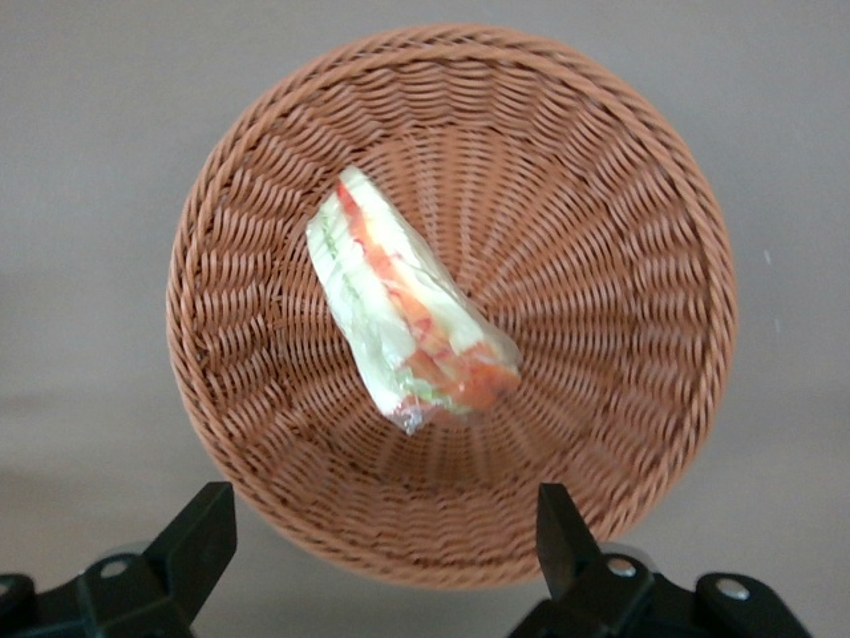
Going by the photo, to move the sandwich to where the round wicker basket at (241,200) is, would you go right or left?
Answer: Left
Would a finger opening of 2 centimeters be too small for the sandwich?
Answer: Yep
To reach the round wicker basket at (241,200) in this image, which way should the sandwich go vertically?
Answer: Up
